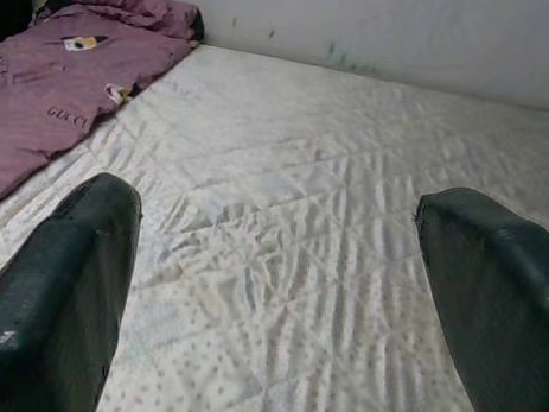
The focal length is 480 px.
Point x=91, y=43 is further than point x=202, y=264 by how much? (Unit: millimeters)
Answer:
556
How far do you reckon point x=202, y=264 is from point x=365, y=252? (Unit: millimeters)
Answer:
256
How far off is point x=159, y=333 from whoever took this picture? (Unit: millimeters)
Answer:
577
